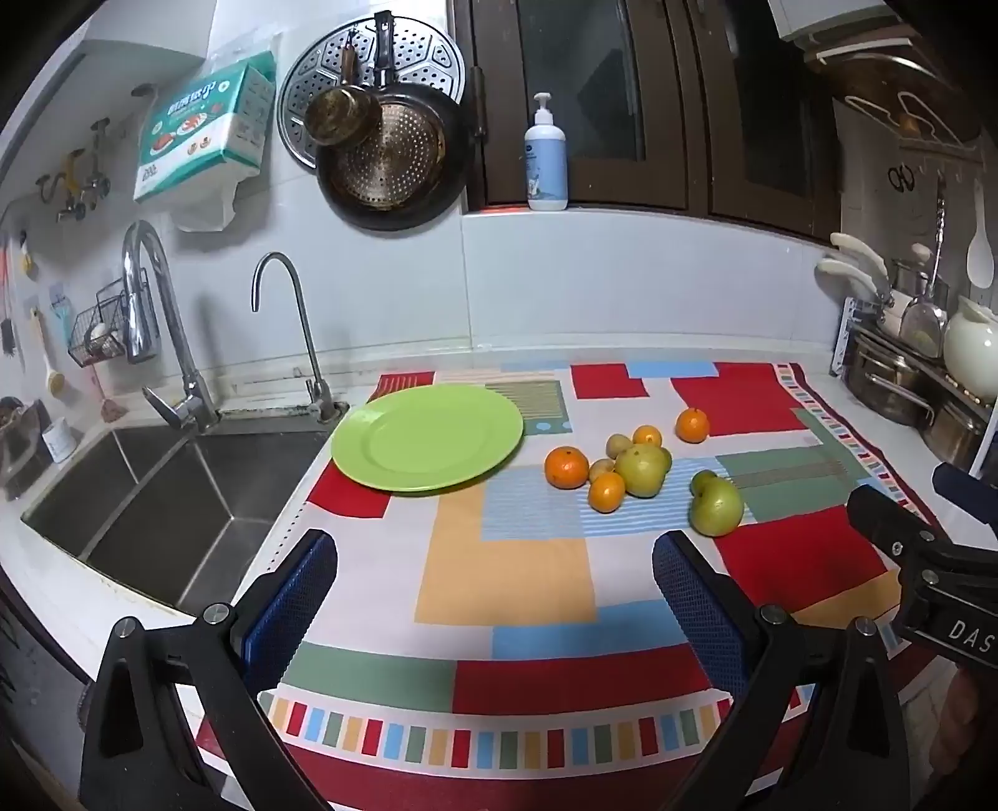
**Question:** To separate the small orange at pixel 566,466 from the green apple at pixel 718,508 by inserting the gripper between them, on which side of the green apple does it enter in the image, right or left? Answer in JSON.
**Answer:** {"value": "left"}

**Question:** Which direction word would mislead someone about where the small orange at pixel 566,466 is relative to the green apple, right or left? Answer in JSON.
**Answer:** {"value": "right"}

